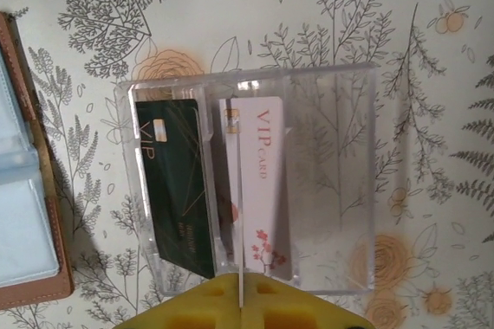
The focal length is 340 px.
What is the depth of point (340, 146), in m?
0.203
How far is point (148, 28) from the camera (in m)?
0.181
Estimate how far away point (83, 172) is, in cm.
19.6
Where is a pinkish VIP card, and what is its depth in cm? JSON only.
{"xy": [253, 125], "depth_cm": 14.8}
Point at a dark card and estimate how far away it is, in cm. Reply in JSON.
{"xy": [168, 123], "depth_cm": 16.1}
